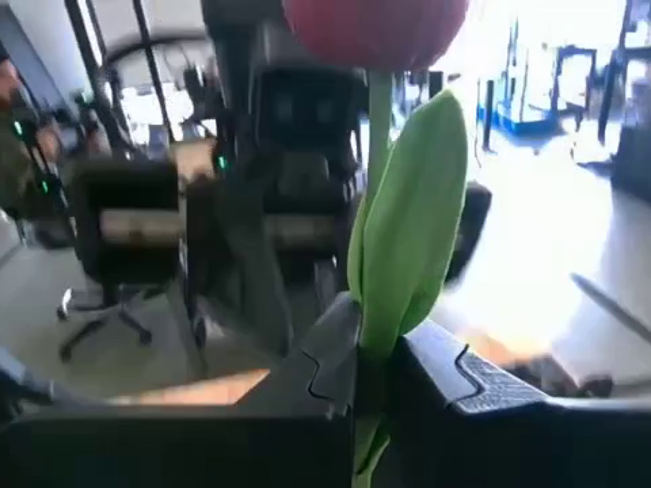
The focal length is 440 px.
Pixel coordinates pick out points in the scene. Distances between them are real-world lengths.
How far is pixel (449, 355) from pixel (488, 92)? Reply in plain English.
It comes to 4.86 meters.
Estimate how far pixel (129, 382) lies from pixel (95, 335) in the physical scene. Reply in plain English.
I get 0.48 meters.
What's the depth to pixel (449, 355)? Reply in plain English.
0.07 meters or so.
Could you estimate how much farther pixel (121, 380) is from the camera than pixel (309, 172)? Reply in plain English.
Close to 1.73 meters.
